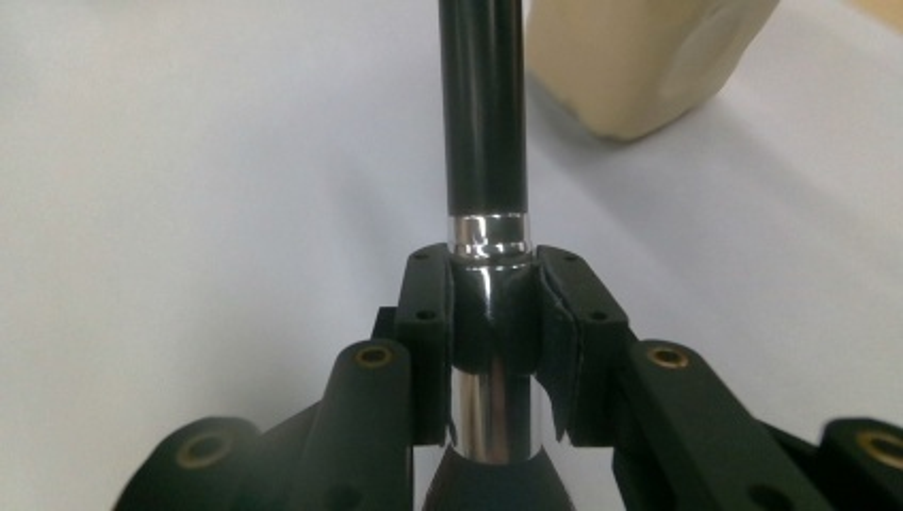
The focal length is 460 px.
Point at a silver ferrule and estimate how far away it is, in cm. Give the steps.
Location: (497, 390)
Opposite edges: (494, 216), (496, 463)
Apparent size = sqrt((496 - 494)^2 + (463 - 216)^2) = 247 px
Actual size ≈ 4.7 cm
Depth = focal length * actual size / apparent size = 460 * 4.7 / 247 = 8.8 cm
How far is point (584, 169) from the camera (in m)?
0.214
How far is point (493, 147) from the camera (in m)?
0.079
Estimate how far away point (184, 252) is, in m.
0.197
